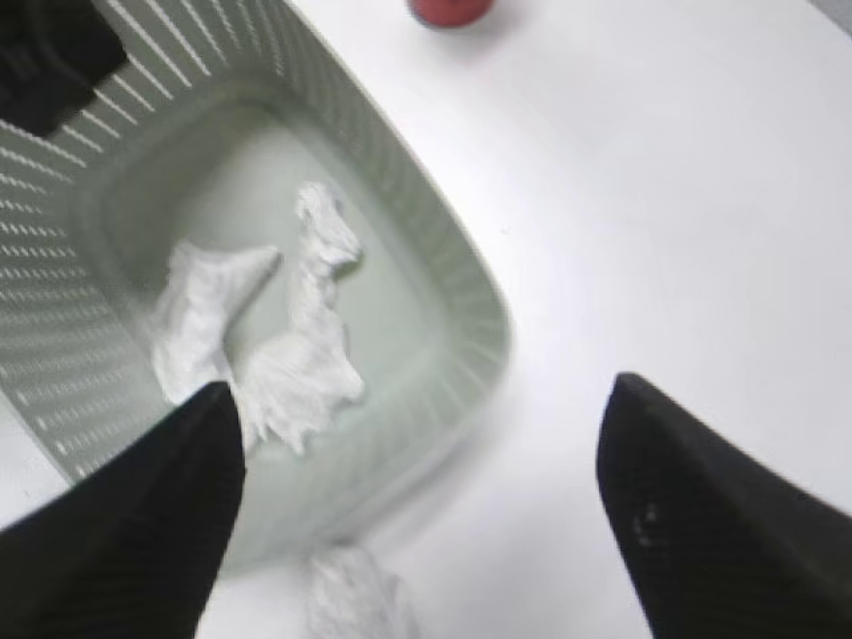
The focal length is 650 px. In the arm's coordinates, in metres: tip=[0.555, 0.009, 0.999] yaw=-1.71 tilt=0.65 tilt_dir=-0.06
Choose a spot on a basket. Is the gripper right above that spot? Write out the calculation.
Basket: at (229, 107)
Spot straight below the gripper: (443, 436)
Gap right in the picture ≈ -0.117 m
Gap up in the picture ≈ 0.184 m
Picture right, in the arm's axes = (cos(yaw), sin(yaw)) = (cos(-1.71), sin(-1.71)) = (-0.139, -0.990)
Picture up, in the arm's axes = (-sin(yaw), cos(yaw)) = (0.990, -0.139)
Move = gap right × picture right + gap up × picture up = -0.117 × (-0.139, -0.990) + 0.184 × (0.990, -0.139) = (0.198, 0.090) m
Goal = tip + move = (0.555, 0.009) + (0.198, 0.090) = (0.753, 0.099) m
Distance to move = √(0.198² + 0.090²) = 0.217 m
Lined up (within 0.02 m)? 0.217 ≥ 0.02, so no
